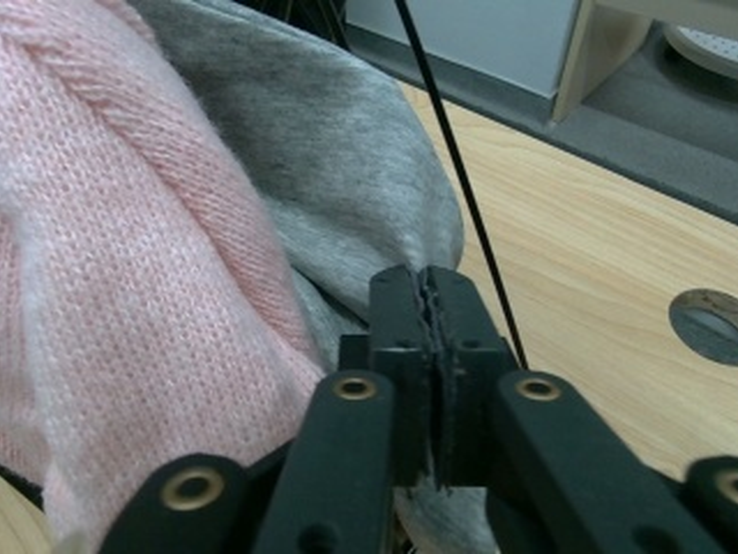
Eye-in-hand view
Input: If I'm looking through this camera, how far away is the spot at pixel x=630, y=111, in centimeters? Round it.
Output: 141 cm or so.
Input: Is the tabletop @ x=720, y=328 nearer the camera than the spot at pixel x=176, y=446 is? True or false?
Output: False.
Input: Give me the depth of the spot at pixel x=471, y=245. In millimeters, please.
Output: About 307 mm.
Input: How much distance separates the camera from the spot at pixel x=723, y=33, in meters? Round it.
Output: The camera is 1.03 m from the spot at pixel x=723, y=33.
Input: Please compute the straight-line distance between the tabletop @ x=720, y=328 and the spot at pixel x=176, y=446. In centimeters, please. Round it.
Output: Close to 29 cm.
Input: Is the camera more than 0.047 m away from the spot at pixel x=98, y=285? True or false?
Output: True.
